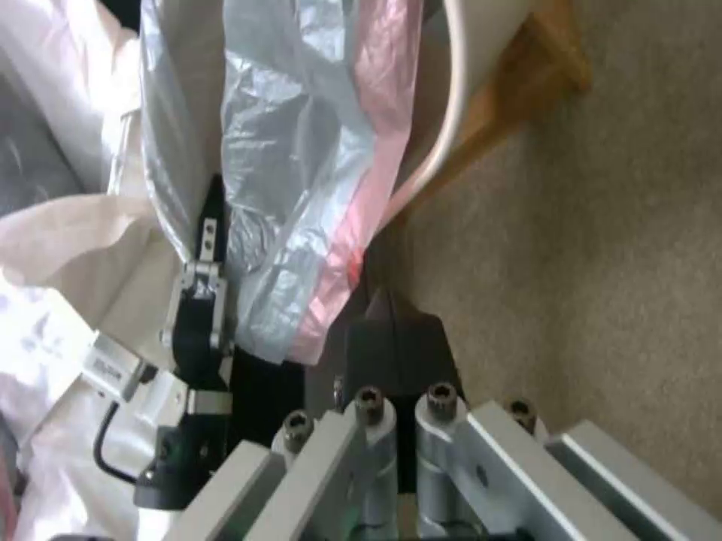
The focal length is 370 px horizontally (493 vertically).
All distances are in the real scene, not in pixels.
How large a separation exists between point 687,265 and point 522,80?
273mm

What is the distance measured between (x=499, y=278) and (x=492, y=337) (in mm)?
73

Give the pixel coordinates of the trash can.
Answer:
(462,98)

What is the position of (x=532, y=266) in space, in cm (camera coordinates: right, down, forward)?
(25.6, -0.6, 54.2)

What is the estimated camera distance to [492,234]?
602 mm

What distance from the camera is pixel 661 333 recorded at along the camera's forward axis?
1.349 feet

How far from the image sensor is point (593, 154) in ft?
1.606

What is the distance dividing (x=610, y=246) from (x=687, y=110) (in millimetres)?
137

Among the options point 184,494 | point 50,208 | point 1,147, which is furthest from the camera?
point 1,147

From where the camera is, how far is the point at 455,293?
2.140 feet

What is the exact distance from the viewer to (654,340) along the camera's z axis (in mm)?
416

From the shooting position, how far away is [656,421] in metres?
0.407

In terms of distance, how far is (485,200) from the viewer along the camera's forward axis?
24.39 inches

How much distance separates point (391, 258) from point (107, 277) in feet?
1.755

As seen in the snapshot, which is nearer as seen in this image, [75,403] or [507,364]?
[75,403]

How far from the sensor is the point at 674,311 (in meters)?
0.404

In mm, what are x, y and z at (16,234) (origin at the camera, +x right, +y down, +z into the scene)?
(-328, -26, 342)

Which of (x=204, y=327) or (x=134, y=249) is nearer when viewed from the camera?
(x=204, y=327)
